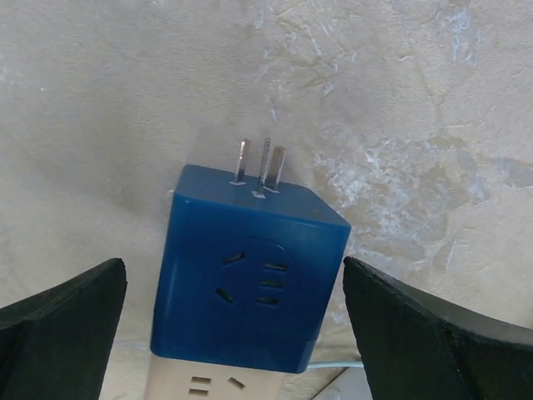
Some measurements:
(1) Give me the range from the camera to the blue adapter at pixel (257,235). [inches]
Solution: 5
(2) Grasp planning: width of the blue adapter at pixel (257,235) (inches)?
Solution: 2
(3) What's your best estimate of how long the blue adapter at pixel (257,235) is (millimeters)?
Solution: 91
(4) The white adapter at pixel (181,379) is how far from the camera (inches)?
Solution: 6
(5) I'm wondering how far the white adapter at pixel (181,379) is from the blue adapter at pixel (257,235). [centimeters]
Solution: 7
